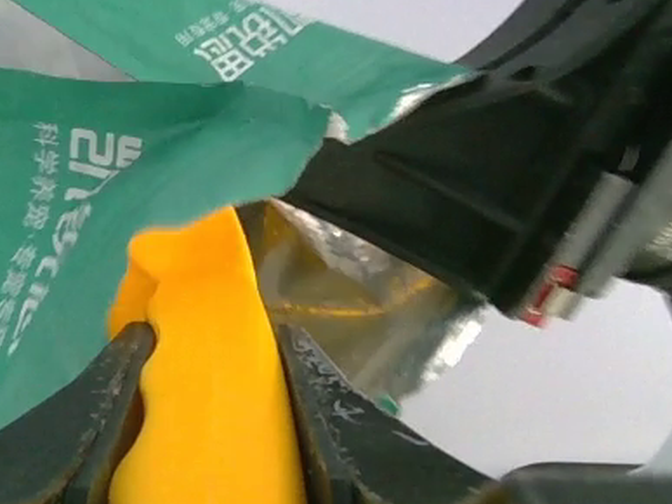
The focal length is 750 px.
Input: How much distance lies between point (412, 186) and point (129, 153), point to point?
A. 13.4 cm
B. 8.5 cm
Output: B
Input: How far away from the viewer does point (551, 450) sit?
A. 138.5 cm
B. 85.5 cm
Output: B
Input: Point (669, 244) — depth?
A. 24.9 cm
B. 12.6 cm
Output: A
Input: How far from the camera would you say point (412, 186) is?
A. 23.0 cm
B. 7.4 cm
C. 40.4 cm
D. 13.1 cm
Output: A
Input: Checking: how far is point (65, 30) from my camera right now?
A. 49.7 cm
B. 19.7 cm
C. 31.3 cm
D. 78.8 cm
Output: B
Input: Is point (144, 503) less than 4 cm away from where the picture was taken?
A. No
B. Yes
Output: A
